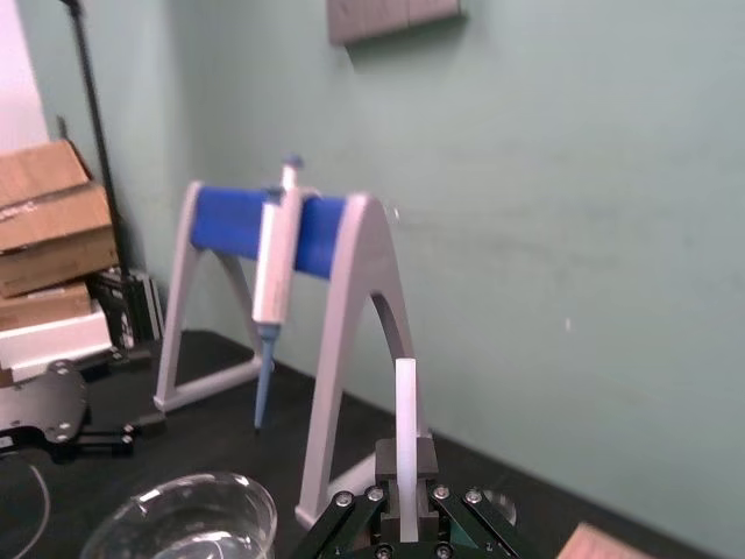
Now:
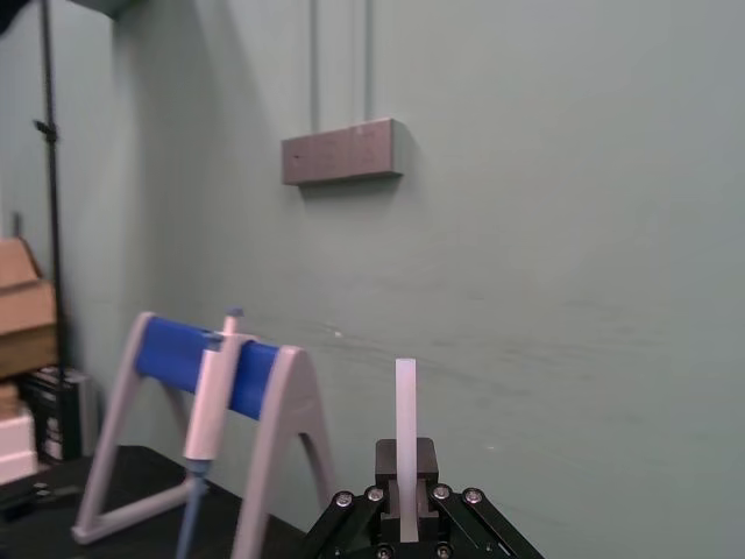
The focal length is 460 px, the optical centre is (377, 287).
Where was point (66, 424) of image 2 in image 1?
[136, 317]
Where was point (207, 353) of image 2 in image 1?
[268, 208]
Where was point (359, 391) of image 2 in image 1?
[421, 272]
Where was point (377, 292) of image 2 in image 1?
[440, 162]
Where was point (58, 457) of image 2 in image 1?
[132, 345]
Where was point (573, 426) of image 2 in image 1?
[668, 297]
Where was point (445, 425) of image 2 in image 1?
[516, 302]
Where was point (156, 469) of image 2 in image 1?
[224, 349]
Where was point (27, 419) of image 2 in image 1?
[101, 315]
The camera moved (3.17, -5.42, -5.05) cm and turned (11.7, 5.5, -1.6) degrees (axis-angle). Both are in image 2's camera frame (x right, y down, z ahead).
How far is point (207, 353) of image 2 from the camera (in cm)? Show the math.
Match in image 1: (268, 208)
Lens distortion: small
Without the rotation = (268, 208) rotated by (-11.7, -5.5, 1.6) degrees = (223, 298)
Parallax in y = 298 - 353 = -55 px
Pixels from centre = 298 - 287 = 11 px
Depth = (focal length · move down - pixels from centre · move ahead) / parallax = (460 · (-5.42) - 11 · (-5.05)) / (-55) = (-2493.2 - (-55.55)) / (-55) = -2437.65 / (-55) = 44.3 cm
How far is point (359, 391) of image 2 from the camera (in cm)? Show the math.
Match in image 1: (421, 272)
Lens distortion: small
Without the rotation = (421, 272) rotated by (-11.7, -5.5, 1.6) degrees = (376, 367)
Parallax in y = 367 - 391 = -24 px
Pixels from centre = 367 - 287 = 80 px
Depth = (focal length · move down - pixels from centre · move ahead) / parallax = (460 · (-5.42) - 80 · (-5.05)) / (-24) = (-2493.2 - (-404)) / (-24) = -2089.2 / (-24) = 87.0 cm
